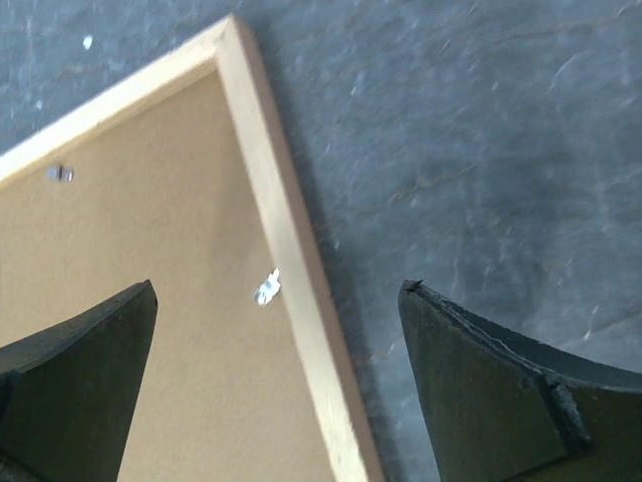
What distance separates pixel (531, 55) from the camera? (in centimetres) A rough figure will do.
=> 18 centimeters
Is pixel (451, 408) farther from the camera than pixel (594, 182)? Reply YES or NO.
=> NO
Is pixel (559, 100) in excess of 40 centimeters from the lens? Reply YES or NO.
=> NO
